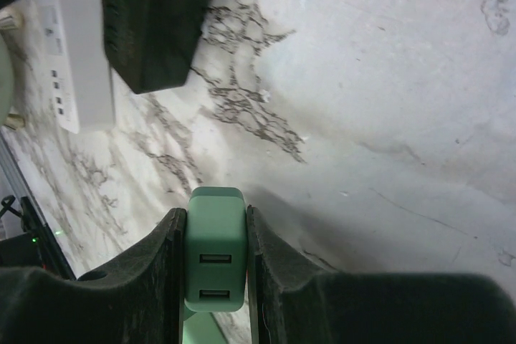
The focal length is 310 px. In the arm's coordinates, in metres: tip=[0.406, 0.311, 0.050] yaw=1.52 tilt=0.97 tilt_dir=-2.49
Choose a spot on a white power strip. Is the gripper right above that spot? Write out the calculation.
White power strip: pixel (71, 17)
Where the gripper would land: (258, 199)
Offset right in the picture ≈ -0.148 m
Offset up in the picture ≈ 0.118 m
Picture right, in the arm's axes = (cos(yaw), sin(yaw)) = (cos(1.52), sin(1.52)) = (0.051, 0.999)
Picture up, in the arm's axes = (-sin(yaw), cos(yaw)) = (-0.999, 0.051)
Move = offset right × picture right + offset up × picture up = -0.148 × (0.051, 0.999) + 0.118 × (-0.999, 0.051) = (-0.125, -0.142) m
Goal = tip + move = (0.406, 0.311) + (-0.125, -0.142) = (0.281, 0.169) m
Length of the move = √((-0.125)² + (-0.142)²) = 0.189 m
Lined up (within 0.02 m)? 0.189 ≥ 0.02, so no
